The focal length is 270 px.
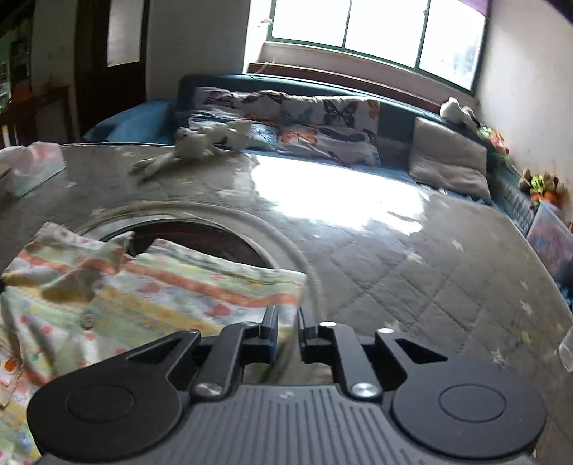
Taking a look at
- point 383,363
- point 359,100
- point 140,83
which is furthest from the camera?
point 140,83

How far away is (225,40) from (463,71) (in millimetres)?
2205

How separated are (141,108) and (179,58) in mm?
575

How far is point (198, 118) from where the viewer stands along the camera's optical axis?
4.515 feet

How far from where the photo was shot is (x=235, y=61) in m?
1.45

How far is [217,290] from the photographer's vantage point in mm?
219

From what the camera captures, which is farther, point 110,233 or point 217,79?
point 217,79

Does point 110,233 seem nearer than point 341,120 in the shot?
Yes

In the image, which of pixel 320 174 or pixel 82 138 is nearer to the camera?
pixel 320 174

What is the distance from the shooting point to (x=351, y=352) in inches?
2.93

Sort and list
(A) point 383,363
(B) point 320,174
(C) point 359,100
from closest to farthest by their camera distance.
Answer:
(A) point 383,363 < (B) point 320,174 < (C) point 359,100

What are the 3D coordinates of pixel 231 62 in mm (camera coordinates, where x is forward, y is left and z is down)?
(1453, 371, -1257)

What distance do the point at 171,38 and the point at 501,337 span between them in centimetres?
220.0

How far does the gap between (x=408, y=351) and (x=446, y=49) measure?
9.444 ft

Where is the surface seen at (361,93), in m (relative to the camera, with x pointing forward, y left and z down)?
(1.487, -0.492, -1.010)

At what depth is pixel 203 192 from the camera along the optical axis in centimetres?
33.8

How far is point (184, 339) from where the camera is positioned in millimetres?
80

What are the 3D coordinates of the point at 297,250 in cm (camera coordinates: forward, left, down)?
(27.4, -1.1, 0.3)

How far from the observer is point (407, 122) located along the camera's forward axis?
1.44m

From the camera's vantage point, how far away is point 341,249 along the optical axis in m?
0.28

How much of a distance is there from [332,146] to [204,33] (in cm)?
122.0

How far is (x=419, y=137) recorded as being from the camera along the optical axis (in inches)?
56.44

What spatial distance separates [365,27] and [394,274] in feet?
8.32
